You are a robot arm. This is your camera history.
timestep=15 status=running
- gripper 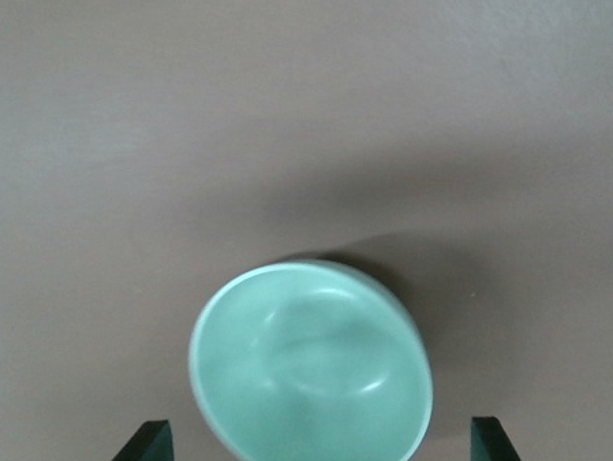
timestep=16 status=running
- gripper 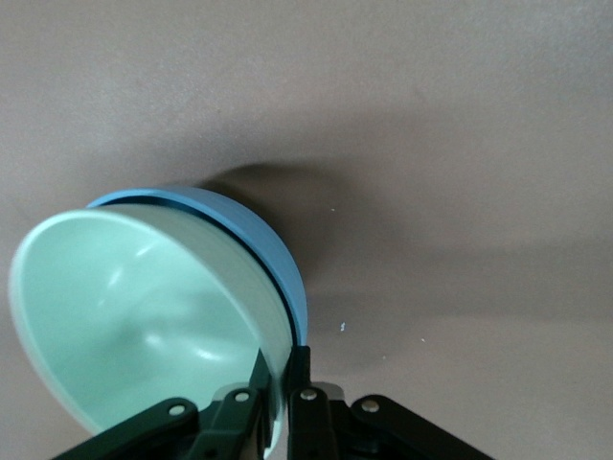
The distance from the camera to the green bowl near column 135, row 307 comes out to 7.9 in.
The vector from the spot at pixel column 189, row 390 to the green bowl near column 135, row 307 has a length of 2.2 in.
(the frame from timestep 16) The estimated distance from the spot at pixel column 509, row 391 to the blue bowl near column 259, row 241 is 6.2 in.
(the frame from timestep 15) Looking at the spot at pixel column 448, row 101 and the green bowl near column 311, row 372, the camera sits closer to the spot at pixel column 448, row 101.
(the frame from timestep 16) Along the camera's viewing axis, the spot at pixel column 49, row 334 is 6.7 in out.
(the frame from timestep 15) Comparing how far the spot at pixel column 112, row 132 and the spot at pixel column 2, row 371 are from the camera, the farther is the spot at pixel column 2, row 371.
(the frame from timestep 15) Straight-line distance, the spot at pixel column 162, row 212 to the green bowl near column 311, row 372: 5.4 in.
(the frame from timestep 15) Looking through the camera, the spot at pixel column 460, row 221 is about 11.2 in away.
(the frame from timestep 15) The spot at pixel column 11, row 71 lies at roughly 13.7 in from the camera.
